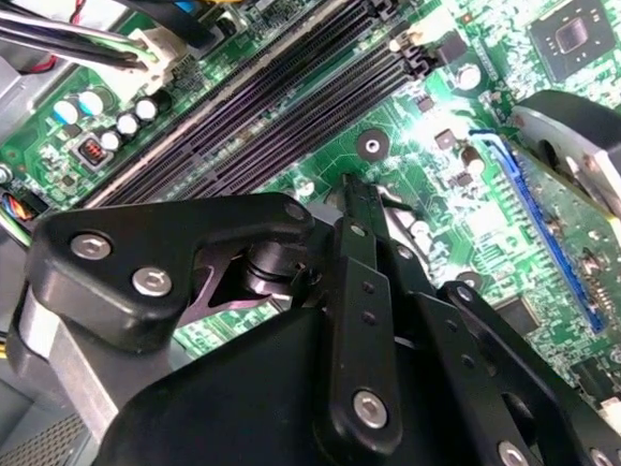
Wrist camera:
Q: distance between the green motherboard @ (431, 113) and pixel (261, 379)? Round it. Reply in plain English.
Between the green motherboard @ (431, 113) and pixel (261, 379), the distance is 4 in.
Going by depth from the camera, is the green motherboard @ (431, 113) the nearer one relative to pixel (334, 455)?
no
How far does the camera sit from pixel (599, 264)? Round it. Reply in plain English.
Seen from the camera, pixel (599, 264) lies at a depth of 4 in.
Which is nearer to us in this shot, pixel (228, 290) or pixel (555, 409)? Reply in plain English.
Out of pixel (228, 290) and pixel (555, 409), closest to the camera is pixel (555, 409).
Report the depth value at pixel (26, 368). Round it. Reply in plain English.
From where the picture was taken, pixel (26, 368) is about 3 in away.
the depth at pixel (261, 379)? Round it. Reply in plain English.
Looking through the camera, pixel (261, 379) is about 3 in away.
Give the 3D distance separating pixel (599, 264) and pixel (334, 455). Round it. Reply in plain English.
Pixel (599, 264) and pixel (334, 455) are 4 in apart.
